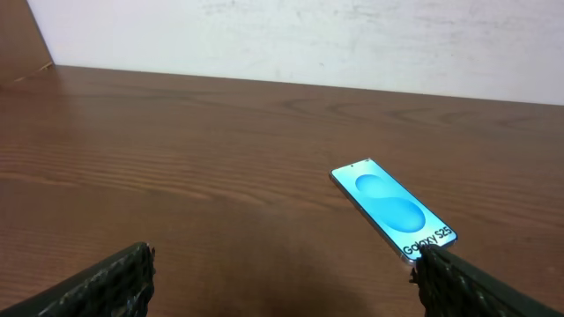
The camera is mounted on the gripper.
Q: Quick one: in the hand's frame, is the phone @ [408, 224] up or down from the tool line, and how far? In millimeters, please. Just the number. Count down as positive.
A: 124
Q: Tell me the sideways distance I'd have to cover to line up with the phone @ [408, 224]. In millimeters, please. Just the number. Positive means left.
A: -132
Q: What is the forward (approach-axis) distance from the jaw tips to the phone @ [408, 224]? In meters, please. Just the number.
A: 0.17
